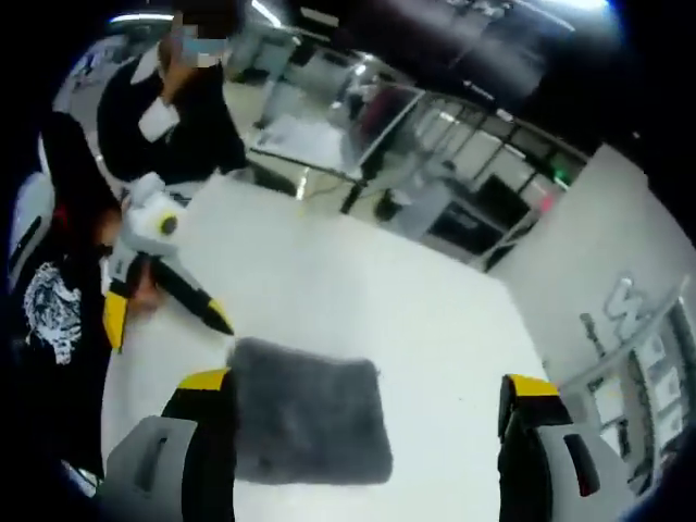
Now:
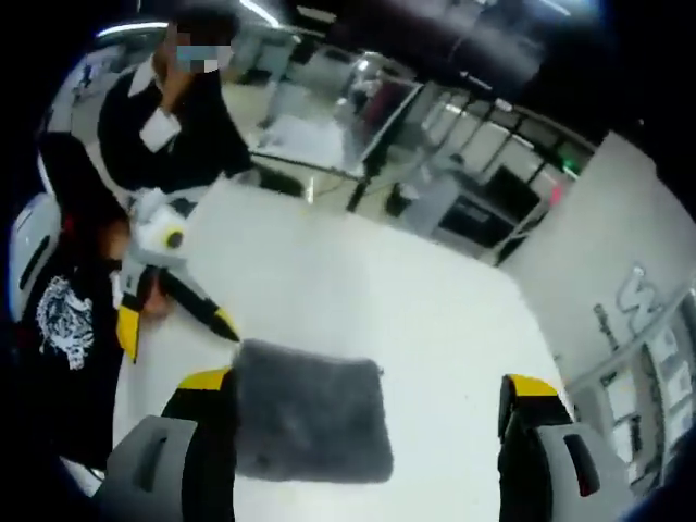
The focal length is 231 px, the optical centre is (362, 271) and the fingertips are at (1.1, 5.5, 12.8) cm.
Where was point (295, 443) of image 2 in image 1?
[295, 444]
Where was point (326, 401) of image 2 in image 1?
[326, 402]
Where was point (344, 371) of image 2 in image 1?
[343, 372]
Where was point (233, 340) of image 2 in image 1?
[225, 333]
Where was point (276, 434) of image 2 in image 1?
[276, 435]
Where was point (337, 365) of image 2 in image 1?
[337, 366]
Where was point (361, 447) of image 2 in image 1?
[362, 448]
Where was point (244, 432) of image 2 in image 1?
[243, 432]
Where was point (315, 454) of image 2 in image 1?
[316, 455]
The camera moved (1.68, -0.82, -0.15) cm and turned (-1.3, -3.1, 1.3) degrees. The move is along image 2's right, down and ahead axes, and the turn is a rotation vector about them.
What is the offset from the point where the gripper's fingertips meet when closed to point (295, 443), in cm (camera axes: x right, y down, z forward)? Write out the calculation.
In image 1: (295, 444)
Lens distortion: too large to triangulate
Depth ≈ 18.5 cm
Right of the camera ≈ -7.1 cm
Down from the camera ≈ 18.0 cm
Offset = (right, down, depth) - fingertips = (-7.1, 18.0, 18.5) - (1.1, 5.5, 12.8) = (-8.2, 12.5, 5.7) cm
Is that point where the fingertips would close? no
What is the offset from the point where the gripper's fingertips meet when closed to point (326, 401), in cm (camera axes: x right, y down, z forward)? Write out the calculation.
In image 1: (326, 402)
Lens distortion: large, but it has little effect on this depth
Without the rotation = (326, 402) rotated by (1.3, 3.1, -1.3) degrees = (342, 395)
Disparity in x = 342 - 326 = 16 px
Pixels from centre = 342 - 362 = -20 px
Depth = (focal length * move right - pixels from centre * move ahead) / disparity = (231 * 1.68 - (-20) * (-0.15)) / 16 = (388.08 - 3) / 16 = 385.08 / 16 = 24.1 cm
Right of the camera ≈ -4.3 cm
Down from the camera ≈ 15.5 cm
Offset = (right, down, depth) - fingertips = (-4.3, 15.5, 24.1) - (1.1, 5.5, 12.8) = (-5.4, 10.0, 11.3) cm
Is that point where the fingertips would close? no
